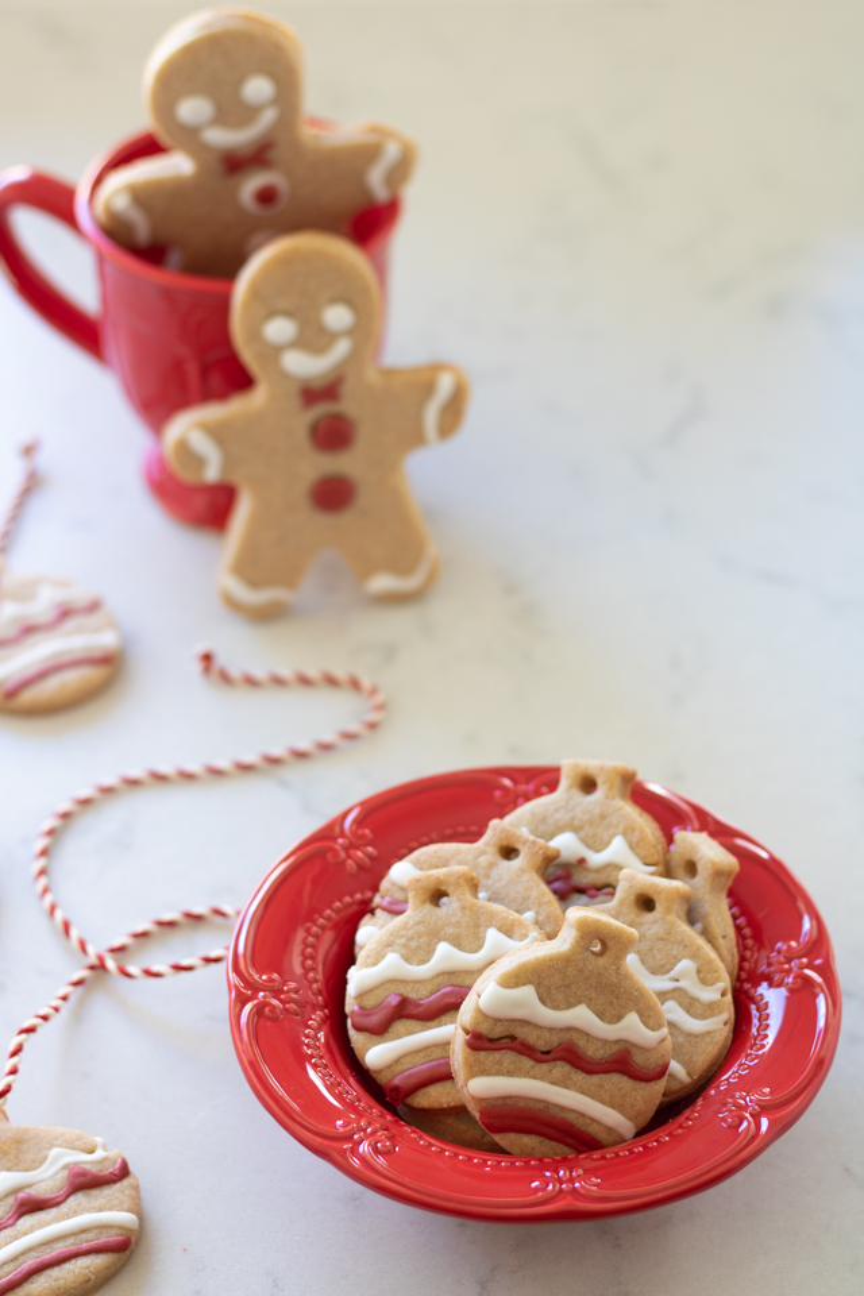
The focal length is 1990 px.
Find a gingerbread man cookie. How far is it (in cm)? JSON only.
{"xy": [317, 432], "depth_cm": 67.2}
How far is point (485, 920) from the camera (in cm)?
52.5
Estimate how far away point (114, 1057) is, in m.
0.57
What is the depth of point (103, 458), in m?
0.78
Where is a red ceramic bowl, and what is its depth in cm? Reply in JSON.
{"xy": [461, 1177], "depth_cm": 48.6}
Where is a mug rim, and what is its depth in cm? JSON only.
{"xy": [147, 266], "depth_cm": 65.3}
